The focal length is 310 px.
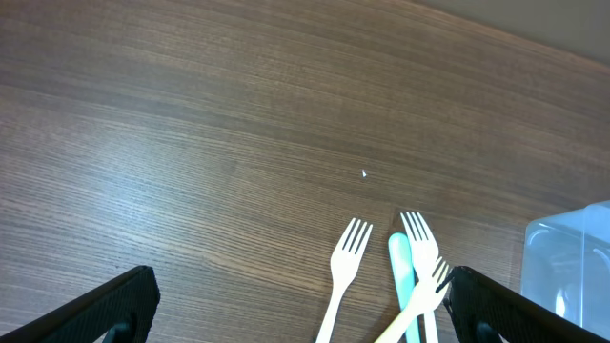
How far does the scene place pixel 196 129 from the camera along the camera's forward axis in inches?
12.25

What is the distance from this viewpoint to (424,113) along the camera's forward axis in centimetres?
35.6

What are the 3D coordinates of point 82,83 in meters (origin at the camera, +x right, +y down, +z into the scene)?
(-0.226, -0.090, 0.310)

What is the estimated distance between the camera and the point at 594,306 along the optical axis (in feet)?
1.014

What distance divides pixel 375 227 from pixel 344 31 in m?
0.239

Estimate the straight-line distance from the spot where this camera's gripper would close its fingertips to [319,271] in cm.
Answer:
19.7

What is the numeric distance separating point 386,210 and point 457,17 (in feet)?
0.962

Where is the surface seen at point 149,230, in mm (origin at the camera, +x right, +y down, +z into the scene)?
(-139, 52, 274)

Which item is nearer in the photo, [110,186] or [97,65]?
[110,186]

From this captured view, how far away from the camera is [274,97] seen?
1.100 feet

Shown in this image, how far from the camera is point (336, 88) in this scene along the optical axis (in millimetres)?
350

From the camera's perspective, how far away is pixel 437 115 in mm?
357

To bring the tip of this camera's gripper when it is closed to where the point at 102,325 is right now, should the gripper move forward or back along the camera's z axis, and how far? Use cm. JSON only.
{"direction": "back", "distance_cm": 2.5}

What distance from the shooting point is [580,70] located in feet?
1.356

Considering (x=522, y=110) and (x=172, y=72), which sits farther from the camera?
(x=522, y=110)

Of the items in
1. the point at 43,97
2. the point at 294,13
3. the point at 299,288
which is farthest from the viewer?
the point at 294,13

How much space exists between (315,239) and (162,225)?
0.457 feet

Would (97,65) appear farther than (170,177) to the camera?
Yes

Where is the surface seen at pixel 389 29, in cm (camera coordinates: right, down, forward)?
(10.6, -18.1, 39.0)

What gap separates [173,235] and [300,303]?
0.420 ft

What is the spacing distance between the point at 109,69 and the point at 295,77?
0.196m

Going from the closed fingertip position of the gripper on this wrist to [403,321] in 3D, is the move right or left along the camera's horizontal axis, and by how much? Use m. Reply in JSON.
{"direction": "right", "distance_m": 0.087}

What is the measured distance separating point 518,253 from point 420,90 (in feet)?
0.677

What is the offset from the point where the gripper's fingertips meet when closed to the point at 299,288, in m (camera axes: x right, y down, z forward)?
(-0.004, 0.070, 0.181)

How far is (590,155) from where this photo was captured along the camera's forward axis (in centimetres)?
37.0

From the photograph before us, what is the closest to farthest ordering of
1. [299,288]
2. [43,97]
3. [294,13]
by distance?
[299,288]
[43,97]
[294,13]

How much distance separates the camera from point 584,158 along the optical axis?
367 millimetres
